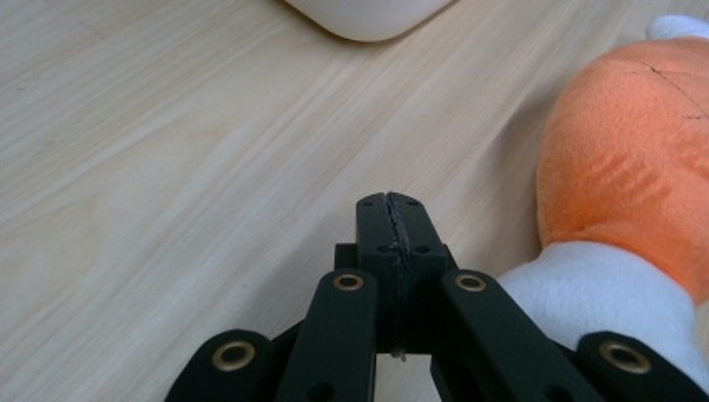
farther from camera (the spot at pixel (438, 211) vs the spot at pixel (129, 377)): The spot at pixel (438, 211).
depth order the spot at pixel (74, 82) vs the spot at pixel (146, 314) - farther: The spot at pixel (74, 82).
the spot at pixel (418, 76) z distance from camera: 0.176 metres.
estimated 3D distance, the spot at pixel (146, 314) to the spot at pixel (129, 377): 0.019 metres.
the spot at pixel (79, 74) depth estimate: 0.160 metres.
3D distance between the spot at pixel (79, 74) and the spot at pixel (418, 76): 0.154 metres.
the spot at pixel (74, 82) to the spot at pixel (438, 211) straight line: 0.167 metres.
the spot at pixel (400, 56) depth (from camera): 0.180 metres.
